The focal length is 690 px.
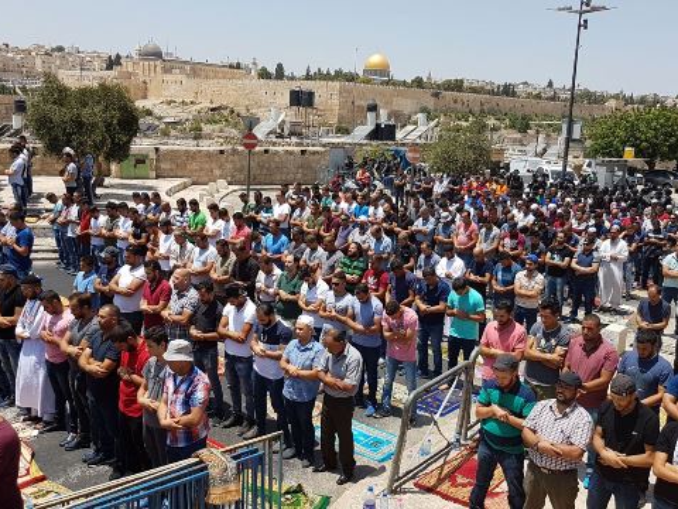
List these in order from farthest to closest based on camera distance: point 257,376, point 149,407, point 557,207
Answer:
1. point 557,207
2. point 257,376
3. point 149,407

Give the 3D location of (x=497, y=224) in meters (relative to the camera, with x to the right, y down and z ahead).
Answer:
(2.97, -0.57, 12.72)

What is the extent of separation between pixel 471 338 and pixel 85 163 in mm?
14859

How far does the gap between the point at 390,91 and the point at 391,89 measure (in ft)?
1.21

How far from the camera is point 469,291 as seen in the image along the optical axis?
7913 millimetres

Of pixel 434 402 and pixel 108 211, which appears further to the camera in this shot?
pixel 108 211

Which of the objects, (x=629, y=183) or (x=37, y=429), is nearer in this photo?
(x=37, y=429)

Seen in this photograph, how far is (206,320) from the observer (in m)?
7.24

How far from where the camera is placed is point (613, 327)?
9026mm

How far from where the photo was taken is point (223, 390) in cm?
841

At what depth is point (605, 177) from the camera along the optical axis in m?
28.3

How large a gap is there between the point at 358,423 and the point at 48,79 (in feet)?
63.3

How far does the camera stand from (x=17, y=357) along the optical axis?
760 cm

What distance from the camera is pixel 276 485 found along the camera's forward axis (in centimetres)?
589

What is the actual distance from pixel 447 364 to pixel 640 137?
34.5 m

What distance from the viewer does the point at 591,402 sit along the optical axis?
5937 mm

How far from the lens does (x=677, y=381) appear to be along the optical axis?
5.19 metres

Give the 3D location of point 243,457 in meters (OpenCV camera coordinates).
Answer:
(-0.68, 1.46, 4.99)

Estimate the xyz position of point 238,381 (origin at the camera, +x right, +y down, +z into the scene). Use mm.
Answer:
(-1073, 1348, 7405)

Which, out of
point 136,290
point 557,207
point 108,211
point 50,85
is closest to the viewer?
point 136,290

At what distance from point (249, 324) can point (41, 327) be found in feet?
6.66

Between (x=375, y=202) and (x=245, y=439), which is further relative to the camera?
(x=375, y=202)

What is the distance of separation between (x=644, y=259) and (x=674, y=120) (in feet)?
98.9
